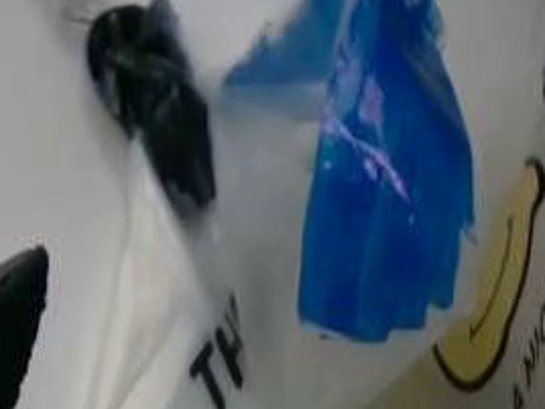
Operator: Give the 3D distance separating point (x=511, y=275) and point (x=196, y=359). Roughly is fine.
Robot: 26 cm
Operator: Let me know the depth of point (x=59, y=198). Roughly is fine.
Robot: 33 cm
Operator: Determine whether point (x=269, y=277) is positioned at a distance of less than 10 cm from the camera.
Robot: no
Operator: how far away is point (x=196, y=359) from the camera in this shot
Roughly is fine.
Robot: 32 cm
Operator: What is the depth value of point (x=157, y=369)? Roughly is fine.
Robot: 32 cm
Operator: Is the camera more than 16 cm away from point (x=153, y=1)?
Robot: yes
